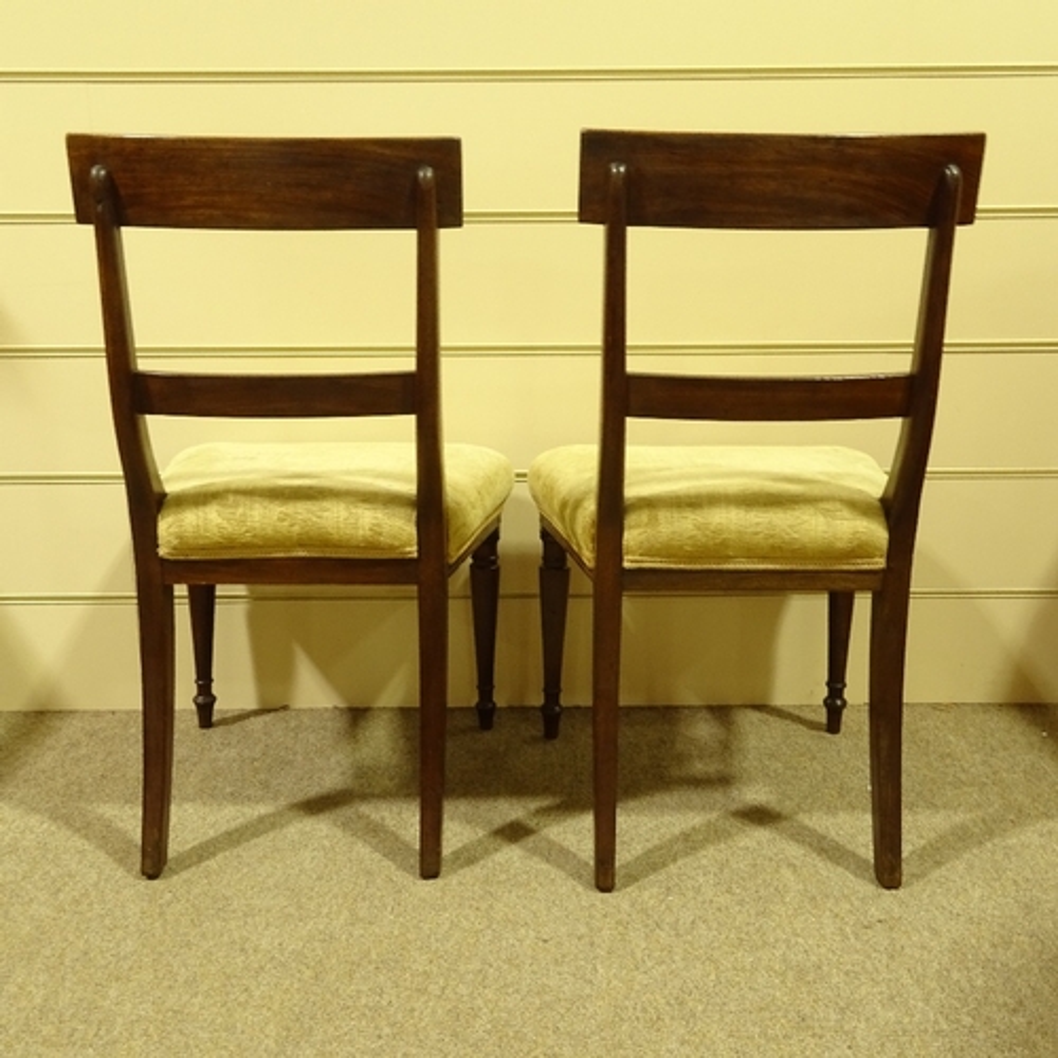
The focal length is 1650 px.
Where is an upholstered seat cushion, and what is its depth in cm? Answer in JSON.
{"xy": [320, 502], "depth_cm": 193.3}
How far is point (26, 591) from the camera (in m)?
2.452
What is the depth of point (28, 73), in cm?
222.8
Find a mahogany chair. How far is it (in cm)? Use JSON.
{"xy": [752, 487], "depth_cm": 193.6}
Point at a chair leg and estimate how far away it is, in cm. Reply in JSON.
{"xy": [606, 722], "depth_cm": 198.5}
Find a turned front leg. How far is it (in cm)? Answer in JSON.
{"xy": [485, 623], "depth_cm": 234.3}
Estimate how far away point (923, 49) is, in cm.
223.0
